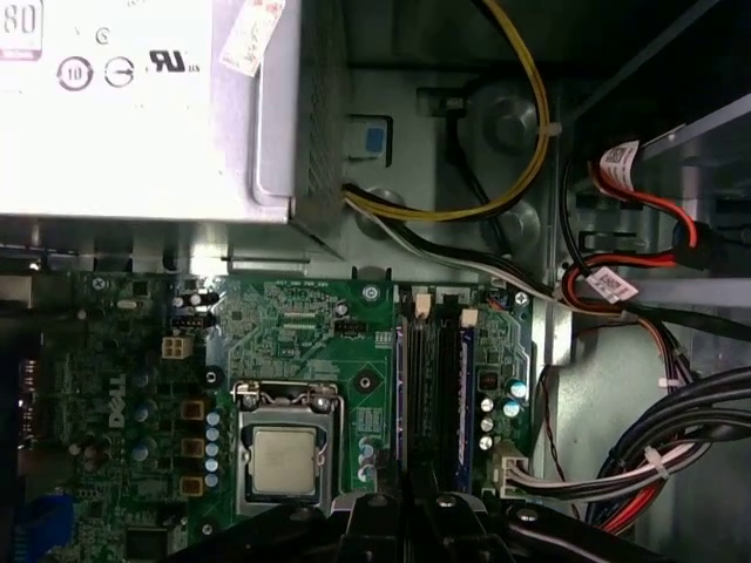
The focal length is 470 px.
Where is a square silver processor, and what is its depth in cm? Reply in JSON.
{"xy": [283, 468], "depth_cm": 22.0}
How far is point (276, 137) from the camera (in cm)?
8.4
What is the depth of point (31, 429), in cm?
22.2
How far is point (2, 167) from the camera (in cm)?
8.4
